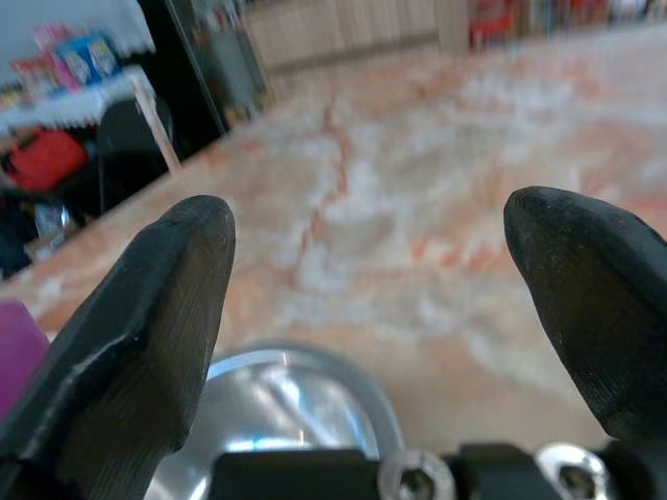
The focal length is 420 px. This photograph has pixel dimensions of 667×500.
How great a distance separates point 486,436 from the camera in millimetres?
160

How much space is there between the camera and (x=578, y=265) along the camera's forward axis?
7.3 cm

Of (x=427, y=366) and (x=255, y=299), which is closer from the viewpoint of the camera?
(x=427, y=366)

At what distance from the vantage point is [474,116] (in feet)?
1.63

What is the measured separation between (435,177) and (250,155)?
13.37 inches

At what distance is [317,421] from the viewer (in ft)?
0.55

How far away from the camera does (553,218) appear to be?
81mm

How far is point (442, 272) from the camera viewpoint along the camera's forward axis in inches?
10.20

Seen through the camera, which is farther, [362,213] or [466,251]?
[362,213]

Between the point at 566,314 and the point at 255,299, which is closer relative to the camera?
the point at 566,314

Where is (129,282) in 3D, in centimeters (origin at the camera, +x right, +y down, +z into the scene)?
(-3.0, 0.5, 6.1)

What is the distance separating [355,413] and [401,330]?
6.6 centimetres

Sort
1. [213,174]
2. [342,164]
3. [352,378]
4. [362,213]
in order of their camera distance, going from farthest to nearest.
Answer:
[213,174], [342,164], [362,213], [352,378]

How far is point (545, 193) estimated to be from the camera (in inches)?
3.54

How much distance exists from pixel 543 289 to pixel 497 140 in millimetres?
368

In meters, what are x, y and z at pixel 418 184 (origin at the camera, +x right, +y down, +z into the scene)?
(0.078, -0.055, 0.378)

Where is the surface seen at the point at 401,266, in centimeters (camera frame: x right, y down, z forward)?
(4.6, 1.4, 27.7)

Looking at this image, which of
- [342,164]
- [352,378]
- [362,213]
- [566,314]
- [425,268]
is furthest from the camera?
[342,164]

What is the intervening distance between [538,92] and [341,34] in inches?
29.96

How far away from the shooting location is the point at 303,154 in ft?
1.83

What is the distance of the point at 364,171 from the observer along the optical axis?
44.1cm

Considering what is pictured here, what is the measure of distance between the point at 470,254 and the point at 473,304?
0.05 metres

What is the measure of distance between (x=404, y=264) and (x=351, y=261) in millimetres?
40
